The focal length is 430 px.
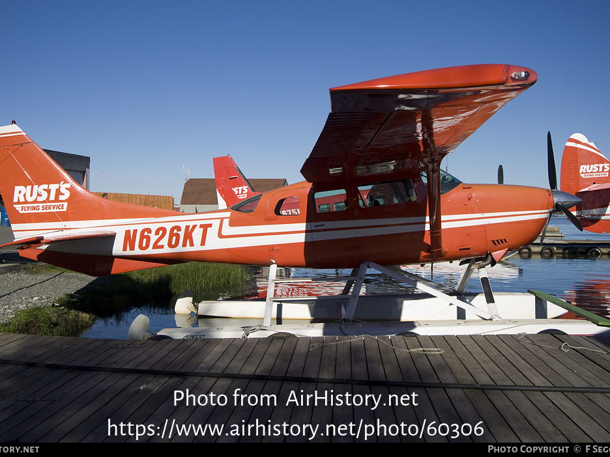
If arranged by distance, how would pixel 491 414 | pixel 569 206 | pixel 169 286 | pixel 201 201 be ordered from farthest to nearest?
pixel 201 201 > pixel 169 286 > pixel 569 206 > pixel 491 414

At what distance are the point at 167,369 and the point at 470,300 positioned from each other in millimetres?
5718

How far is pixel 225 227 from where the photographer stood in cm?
687

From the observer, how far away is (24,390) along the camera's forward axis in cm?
359

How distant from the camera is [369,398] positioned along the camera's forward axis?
329cm

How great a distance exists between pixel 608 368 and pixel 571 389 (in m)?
0.78

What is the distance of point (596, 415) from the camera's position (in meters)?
3.01

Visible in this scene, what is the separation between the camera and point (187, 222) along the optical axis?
23.1ft

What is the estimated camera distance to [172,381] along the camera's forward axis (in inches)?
147

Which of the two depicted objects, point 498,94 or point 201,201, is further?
point 201,201

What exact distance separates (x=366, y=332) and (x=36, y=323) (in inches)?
246

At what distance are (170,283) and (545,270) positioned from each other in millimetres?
15255

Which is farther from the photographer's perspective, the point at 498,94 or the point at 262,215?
the point at 262,215

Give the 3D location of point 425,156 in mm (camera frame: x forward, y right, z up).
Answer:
(5729, 1583, 949)

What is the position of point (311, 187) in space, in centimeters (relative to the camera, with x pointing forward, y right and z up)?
(660, 10, 62)

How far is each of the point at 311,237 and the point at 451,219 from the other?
82.2 inches

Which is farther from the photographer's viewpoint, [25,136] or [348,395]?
[25,136]

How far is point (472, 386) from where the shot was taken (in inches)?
136

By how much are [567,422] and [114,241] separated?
6.48 meters

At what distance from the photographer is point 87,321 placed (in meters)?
9.44

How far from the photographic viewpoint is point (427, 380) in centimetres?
360

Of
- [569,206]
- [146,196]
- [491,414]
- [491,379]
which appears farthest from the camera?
[146,196]

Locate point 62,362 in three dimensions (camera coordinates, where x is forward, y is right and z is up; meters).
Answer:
(4.25, -2.42, -1.34)
